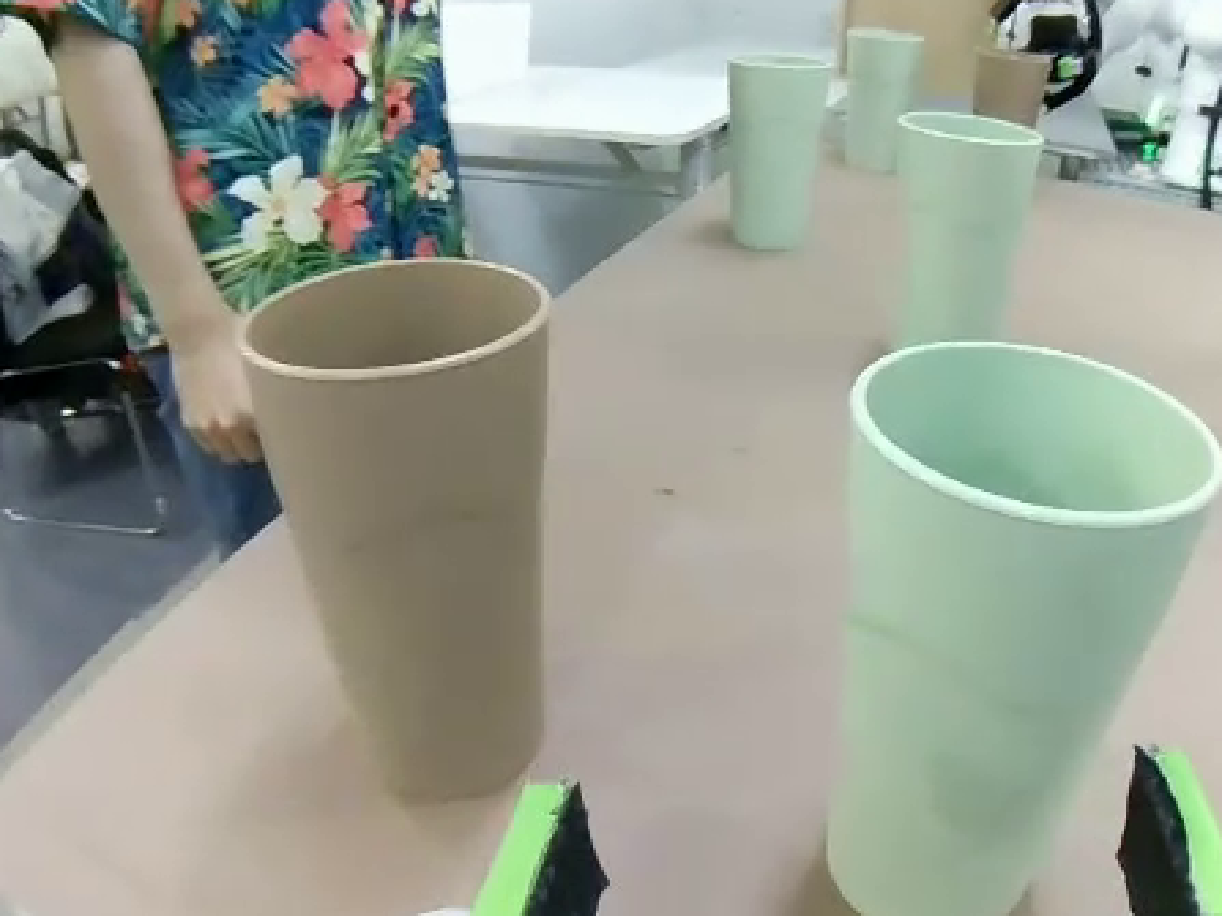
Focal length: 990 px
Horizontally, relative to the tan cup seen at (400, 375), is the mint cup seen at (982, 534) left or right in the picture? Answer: right
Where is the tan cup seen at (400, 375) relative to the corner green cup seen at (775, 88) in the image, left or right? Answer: left
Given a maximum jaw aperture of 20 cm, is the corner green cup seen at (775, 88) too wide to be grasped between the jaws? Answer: no
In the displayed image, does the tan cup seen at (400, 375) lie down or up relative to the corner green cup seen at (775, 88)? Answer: down
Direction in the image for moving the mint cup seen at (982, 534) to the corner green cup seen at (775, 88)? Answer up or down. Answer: up
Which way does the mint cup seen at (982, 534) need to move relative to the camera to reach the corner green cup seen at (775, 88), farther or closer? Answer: farther
